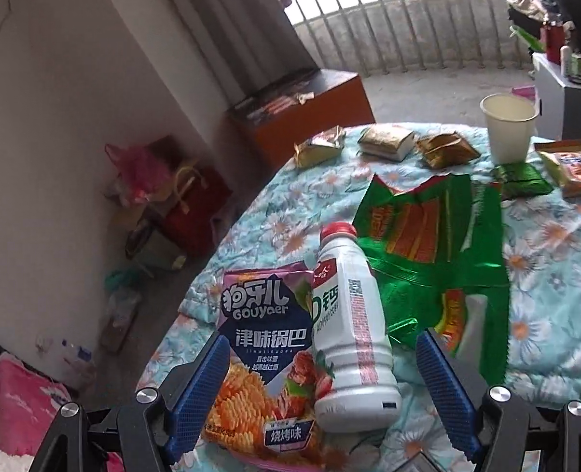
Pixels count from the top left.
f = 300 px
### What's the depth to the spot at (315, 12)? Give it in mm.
roughly 1821 mm

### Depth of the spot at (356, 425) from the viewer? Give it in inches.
roughly 6.7 in

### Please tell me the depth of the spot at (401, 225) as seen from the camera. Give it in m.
roughly 0.306 m

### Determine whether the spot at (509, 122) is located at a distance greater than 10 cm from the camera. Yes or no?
yes

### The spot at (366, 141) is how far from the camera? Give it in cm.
roughly 43.6 cm

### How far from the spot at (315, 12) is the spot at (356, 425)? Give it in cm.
roughly 249.3 cm

